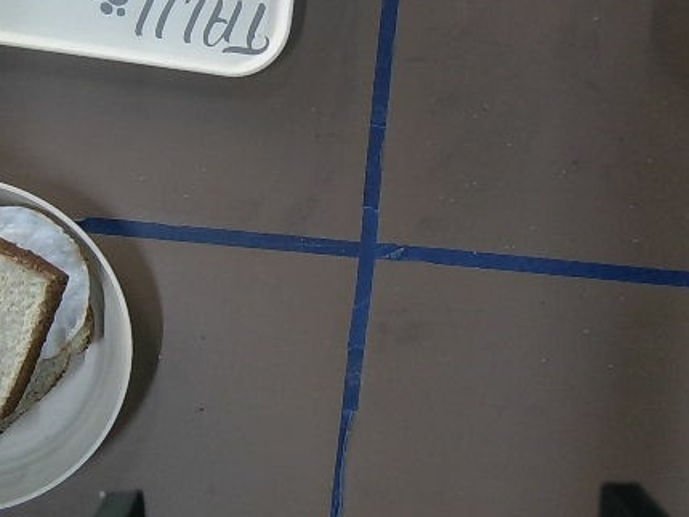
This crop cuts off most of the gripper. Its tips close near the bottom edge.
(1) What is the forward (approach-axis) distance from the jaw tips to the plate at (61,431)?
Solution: 28.6 cm
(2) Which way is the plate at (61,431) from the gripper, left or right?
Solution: Left
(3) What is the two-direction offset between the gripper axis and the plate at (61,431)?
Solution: 16.6 cm left / 9.5 cm down
